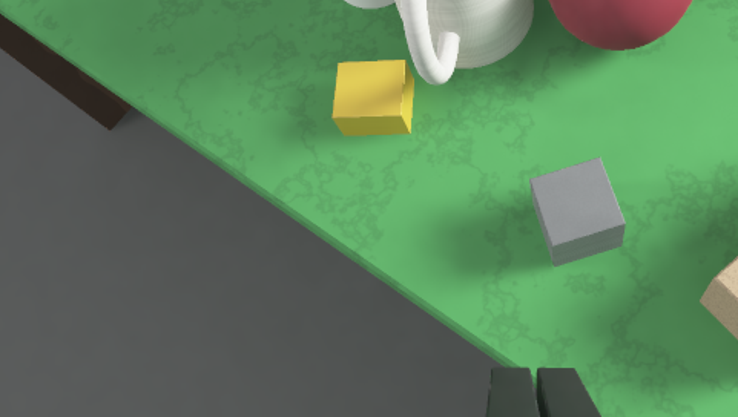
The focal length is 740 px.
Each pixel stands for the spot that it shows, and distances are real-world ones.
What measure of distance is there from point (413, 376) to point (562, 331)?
702 millimetres

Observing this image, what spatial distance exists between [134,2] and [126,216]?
2.641ft

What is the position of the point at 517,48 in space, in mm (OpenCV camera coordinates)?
(77, -83, 375)

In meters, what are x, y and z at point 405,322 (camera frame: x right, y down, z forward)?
(0.053, 0.158, 1.028)

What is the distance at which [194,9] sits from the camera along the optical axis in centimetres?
43.8

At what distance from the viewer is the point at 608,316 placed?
1.034ft

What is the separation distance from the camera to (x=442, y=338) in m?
1.01

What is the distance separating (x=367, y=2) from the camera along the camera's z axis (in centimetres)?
40.2

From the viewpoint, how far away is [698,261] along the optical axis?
312 millimetres

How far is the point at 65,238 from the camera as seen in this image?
1.23 m

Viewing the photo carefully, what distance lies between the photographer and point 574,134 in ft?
1.15

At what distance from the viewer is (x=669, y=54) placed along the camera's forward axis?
35.1cm

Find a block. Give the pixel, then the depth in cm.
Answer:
(577, 212), 30.2 cm
